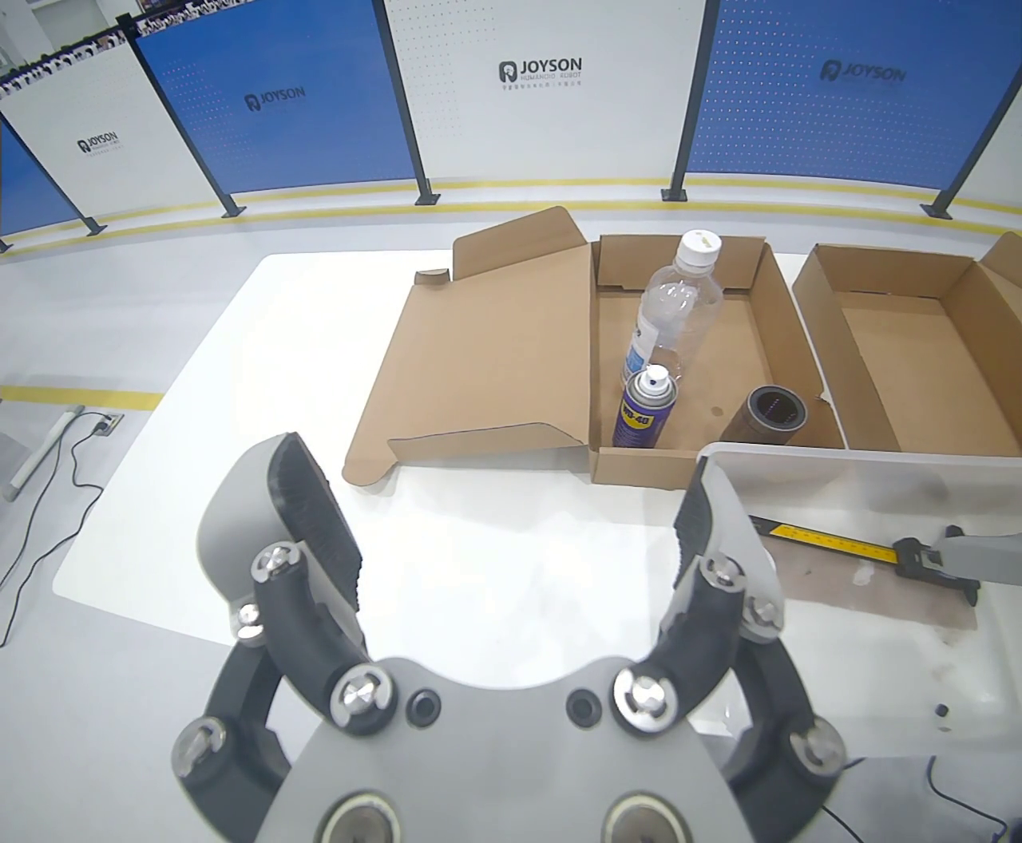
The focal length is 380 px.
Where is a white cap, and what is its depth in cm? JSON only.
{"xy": [700, 247], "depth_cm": 28.1}
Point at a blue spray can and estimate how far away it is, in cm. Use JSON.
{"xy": [651, 390], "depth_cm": 31.5}
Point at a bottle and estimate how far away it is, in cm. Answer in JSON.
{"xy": [683, 299], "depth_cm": 31.1}
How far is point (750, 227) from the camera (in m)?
1.875
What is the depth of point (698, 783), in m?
0.051
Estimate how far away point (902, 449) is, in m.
0.369
